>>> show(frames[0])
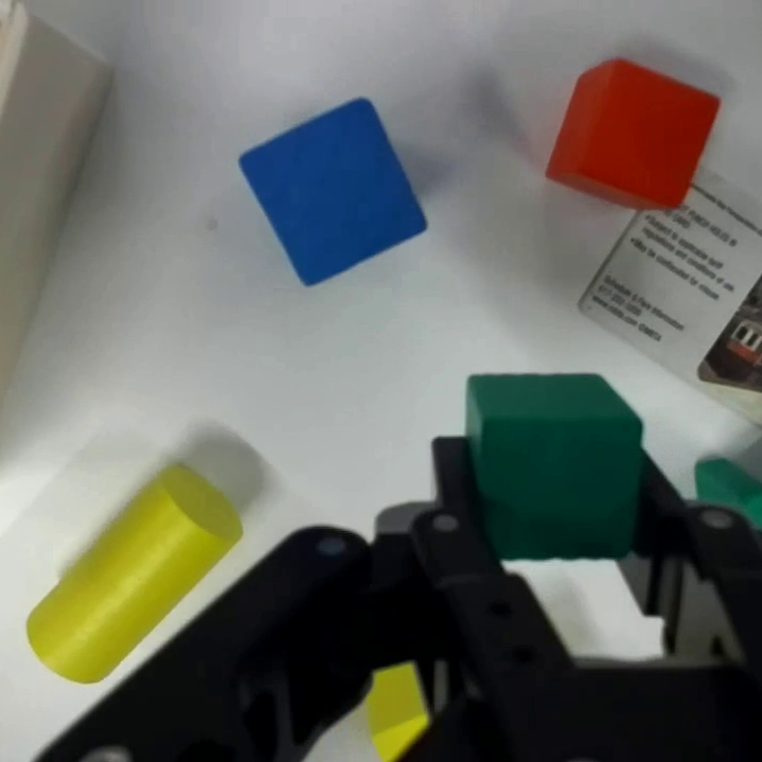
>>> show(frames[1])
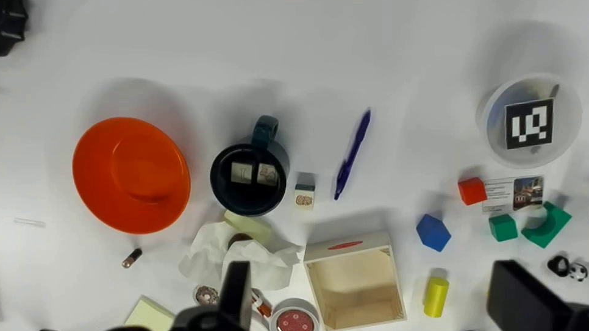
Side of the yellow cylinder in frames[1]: right.
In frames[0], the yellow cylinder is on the left.
